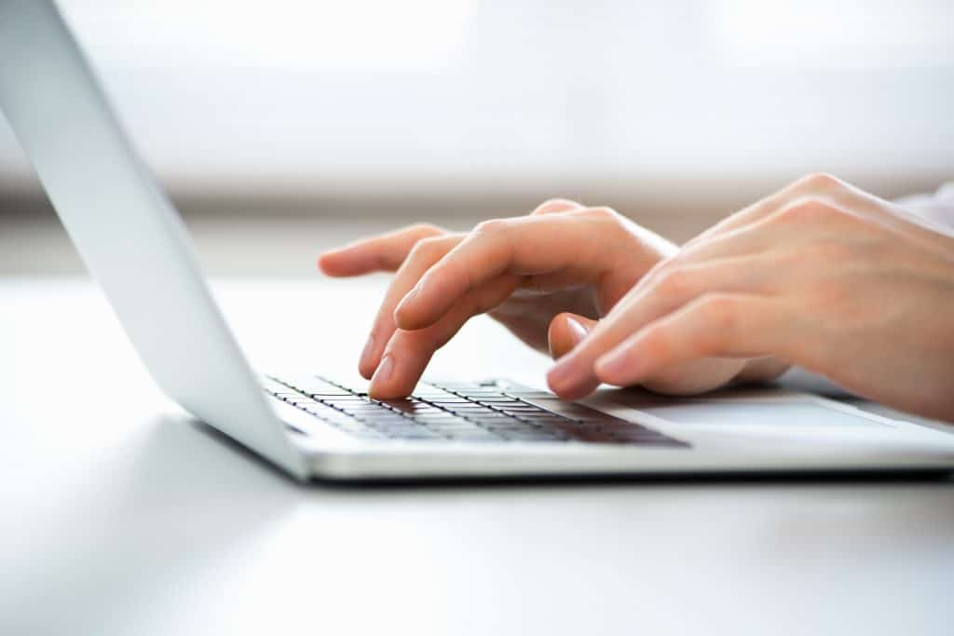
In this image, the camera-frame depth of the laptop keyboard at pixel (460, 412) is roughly 49.2 centimetres.
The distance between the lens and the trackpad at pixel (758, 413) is 52.5 centimetres.
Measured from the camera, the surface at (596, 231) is 59.5 centimetres away.
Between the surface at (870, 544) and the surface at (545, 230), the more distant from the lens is the surface at (545, 230).
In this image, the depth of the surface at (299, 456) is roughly 42.3 centimetres.
